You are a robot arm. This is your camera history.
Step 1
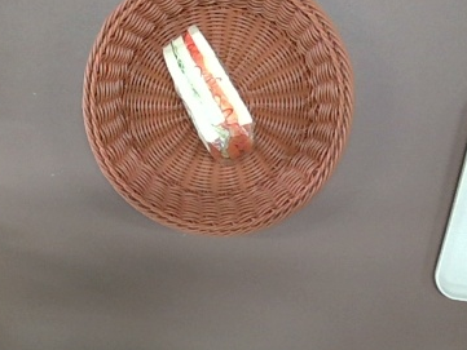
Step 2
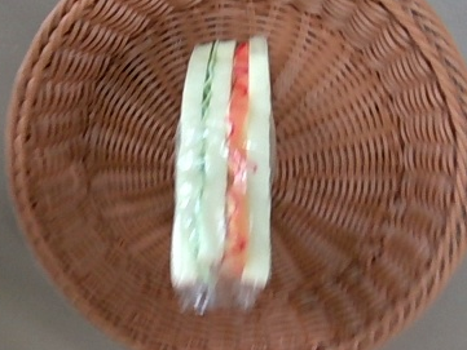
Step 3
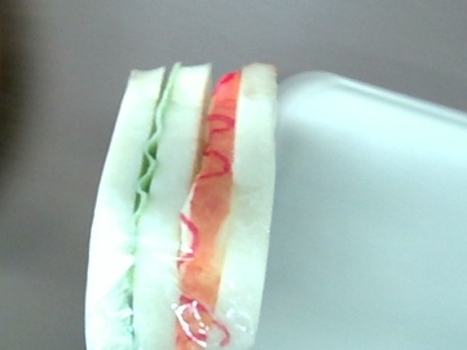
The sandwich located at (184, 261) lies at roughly 124 mm from the camera.
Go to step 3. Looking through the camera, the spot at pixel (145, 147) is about 140 mm away.
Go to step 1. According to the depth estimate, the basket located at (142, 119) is 593 mm from the camera.
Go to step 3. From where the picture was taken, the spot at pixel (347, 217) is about 330 mm away.
